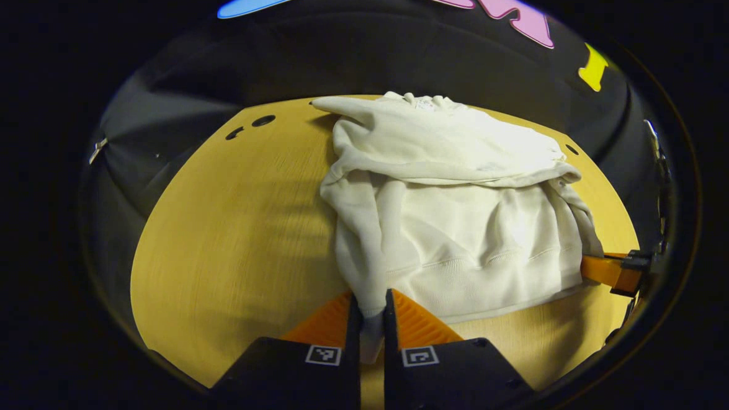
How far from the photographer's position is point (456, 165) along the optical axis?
201 mm

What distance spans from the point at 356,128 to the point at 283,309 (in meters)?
0.23

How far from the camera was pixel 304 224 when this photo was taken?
0.609 feet

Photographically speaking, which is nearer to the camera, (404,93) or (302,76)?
(302,76)

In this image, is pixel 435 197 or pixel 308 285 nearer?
pixel 308 285

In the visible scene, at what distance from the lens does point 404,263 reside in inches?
5.73

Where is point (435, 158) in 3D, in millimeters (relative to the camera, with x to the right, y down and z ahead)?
(79, -60, 207)

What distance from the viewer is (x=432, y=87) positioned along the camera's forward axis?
1.259ft

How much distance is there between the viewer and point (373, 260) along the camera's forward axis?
13.5 cm

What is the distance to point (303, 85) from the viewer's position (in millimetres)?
386

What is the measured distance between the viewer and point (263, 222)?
18.8 centimetres

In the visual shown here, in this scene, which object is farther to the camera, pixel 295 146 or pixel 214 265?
pixel 295 146

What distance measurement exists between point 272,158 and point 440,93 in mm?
424

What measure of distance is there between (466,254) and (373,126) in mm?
183

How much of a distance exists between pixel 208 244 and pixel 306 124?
27.4 centimetres

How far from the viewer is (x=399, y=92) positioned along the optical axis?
1.347 ft

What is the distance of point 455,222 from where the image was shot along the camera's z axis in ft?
0.57

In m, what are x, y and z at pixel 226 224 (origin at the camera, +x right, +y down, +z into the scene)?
(-0.159, 0.023, 0.187)

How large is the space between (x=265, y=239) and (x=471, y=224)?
7.97 inches

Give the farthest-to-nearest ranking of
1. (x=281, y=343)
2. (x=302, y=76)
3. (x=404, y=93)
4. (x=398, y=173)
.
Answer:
(x=404, y=93)
(x=302, y=76)
(x=398, y=173)
(x=281, y=343)

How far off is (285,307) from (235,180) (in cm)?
20.7

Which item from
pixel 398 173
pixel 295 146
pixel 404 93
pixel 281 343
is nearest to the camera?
pixel 281 343

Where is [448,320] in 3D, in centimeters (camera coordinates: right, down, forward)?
(6.2, 9.9, 11.6)
